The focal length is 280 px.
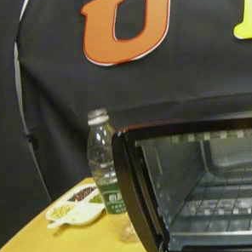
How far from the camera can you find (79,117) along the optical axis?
865mm

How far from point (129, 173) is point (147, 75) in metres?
0.51

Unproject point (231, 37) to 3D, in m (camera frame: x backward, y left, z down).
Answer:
(-0.632, -0.227, -0.262)

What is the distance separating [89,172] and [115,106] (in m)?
0.26

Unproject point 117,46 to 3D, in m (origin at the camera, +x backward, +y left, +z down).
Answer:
(-0.779, 0.053, -0.256)

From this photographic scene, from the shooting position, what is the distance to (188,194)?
1.223 ft

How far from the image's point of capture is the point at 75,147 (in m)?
0.91

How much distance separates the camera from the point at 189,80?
0.69 metres

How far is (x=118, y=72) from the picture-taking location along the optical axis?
0.78 m

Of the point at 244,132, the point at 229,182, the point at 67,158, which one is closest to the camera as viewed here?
the point at 244,132

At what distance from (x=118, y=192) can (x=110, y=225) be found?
0.13m

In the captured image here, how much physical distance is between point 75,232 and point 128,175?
286 mm

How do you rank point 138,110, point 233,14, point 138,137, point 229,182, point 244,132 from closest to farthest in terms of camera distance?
point 244,132, point 138,137, point 229,182, point 233,14, point 138,110

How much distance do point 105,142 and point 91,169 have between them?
0.162 feet

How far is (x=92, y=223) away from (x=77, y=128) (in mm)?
426

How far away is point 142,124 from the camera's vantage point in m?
0.29

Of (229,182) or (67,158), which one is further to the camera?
(67,158)

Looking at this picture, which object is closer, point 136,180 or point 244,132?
point 244,132

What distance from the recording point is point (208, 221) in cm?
31.2

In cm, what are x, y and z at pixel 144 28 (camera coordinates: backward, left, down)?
(-74.0, -1.2, -30.5)

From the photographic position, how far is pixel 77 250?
430 mm

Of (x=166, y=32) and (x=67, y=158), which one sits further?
(x=67, y=158)

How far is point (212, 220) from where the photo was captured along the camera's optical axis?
1.022 ft
